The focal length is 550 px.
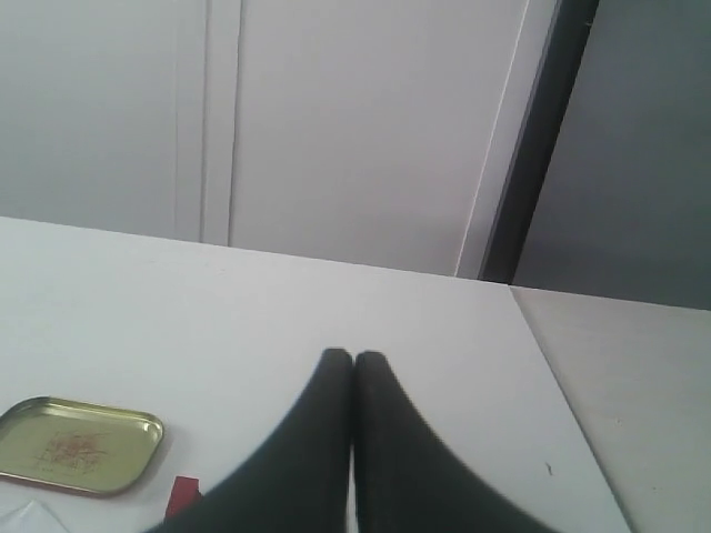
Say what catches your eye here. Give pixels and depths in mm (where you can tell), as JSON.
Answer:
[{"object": "gold lid", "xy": [77, 444], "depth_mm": 476}, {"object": "stamp", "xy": [182, 498]}]

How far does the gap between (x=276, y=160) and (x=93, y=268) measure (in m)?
0.316

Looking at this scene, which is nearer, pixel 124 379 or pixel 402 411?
pixel 402 411

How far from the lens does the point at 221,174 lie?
0.903m

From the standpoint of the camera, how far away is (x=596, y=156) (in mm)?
857

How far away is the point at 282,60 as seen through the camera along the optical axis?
827mm

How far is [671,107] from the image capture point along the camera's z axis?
2.695 ft

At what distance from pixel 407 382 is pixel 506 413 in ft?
1.718

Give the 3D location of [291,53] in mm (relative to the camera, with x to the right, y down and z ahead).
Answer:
(-94, -281, 823)

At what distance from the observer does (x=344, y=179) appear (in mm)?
896

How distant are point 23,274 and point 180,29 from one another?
407 millimetres

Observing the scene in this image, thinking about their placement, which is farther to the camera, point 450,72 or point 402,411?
point 450,72

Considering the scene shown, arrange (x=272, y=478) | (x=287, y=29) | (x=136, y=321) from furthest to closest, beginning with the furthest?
(x=287, y=29)
(x=136, y=321)
(x=272, y=478)

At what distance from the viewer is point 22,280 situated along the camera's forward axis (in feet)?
2.298

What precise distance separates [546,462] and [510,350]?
17.3 centimetres

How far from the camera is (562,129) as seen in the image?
2.766 ft

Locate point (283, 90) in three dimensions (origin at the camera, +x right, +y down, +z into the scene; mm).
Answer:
(-108, -232, 845)

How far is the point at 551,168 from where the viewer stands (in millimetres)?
869
